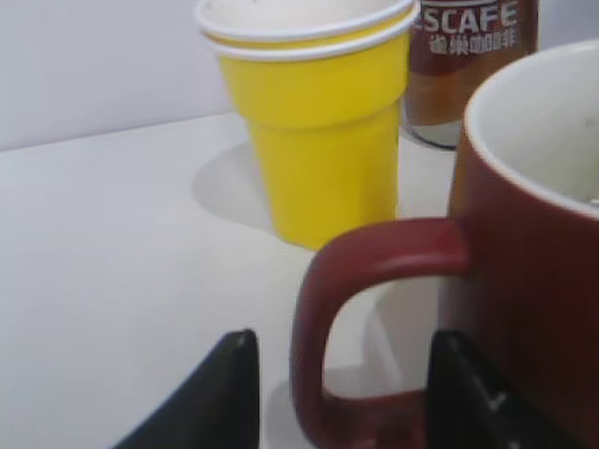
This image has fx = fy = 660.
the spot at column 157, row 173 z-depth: 30 cm
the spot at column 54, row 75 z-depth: 33 cm
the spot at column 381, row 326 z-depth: 20 cm
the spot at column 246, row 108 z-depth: 21 cm
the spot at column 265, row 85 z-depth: 19 cm
